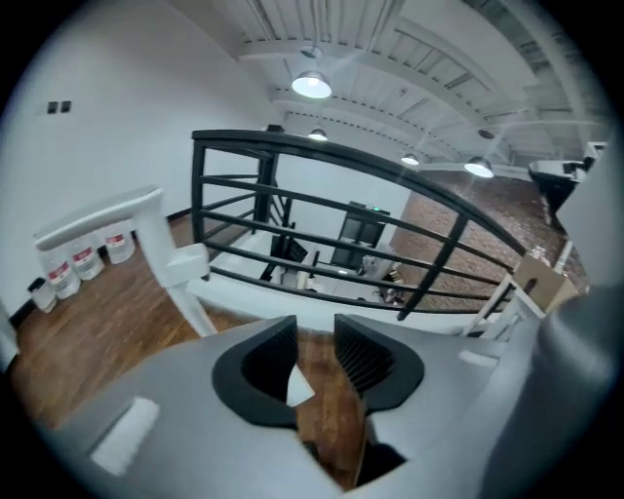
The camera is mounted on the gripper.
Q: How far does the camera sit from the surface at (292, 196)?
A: Around 0.622 metres.
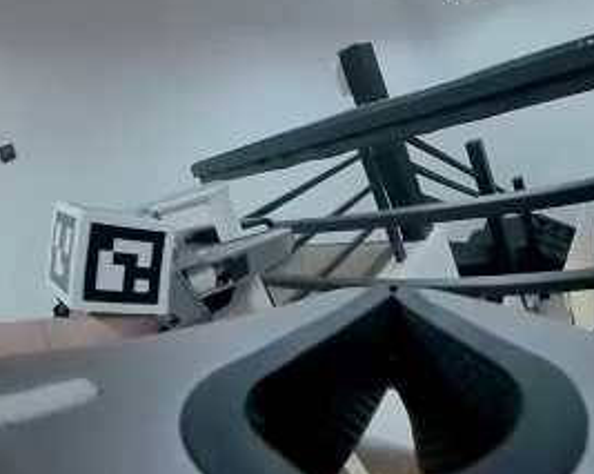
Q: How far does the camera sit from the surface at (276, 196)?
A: Around 2.882 metres.
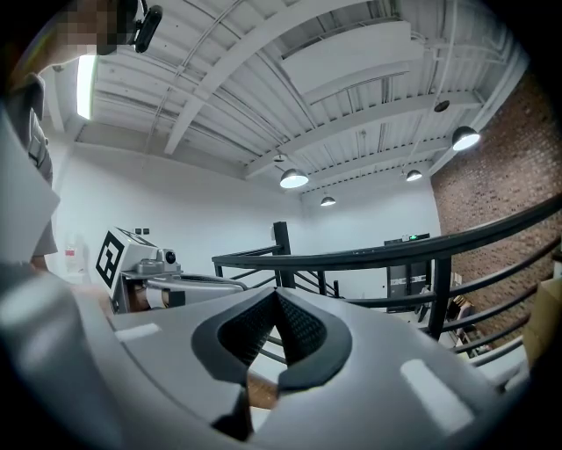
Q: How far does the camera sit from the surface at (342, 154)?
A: Around 3.193 metres.
